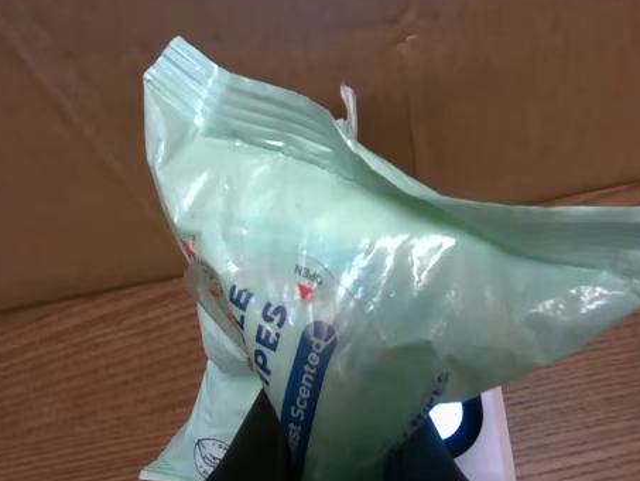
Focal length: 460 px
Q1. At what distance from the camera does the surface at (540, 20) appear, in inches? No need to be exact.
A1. approximately 7 in

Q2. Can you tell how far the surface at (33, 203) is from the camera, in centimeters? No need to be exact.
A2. approximately 25 cm

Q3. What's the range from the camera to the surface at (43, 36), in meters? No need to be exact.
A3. approximately 0.18 m

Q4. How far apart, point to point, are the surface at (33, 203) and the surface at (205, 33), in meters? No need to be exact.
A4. approximately 0.14 m

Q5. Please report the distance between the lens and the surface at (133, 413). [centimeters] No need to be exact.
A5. approximately 26 cm

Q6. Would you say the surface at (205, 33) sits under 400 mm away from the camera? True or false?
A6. true

